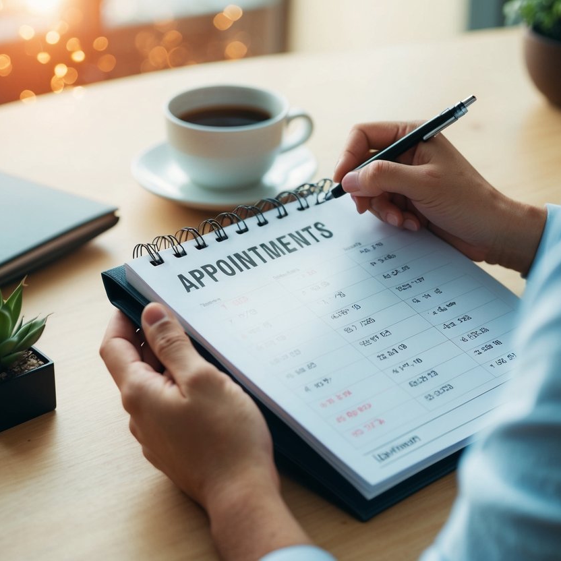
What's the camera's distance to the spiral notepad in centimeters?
78.6
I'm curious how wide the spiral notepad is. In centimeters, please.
14.5
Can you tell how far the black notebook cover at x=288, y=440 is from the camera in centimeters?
73.5
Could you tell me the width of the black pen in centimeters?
0.9
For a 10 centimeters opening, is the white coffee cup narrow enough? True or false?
true
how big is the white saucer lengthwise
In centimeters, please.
14.7
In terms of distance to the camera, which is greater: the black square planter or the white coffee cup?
white coffee cup
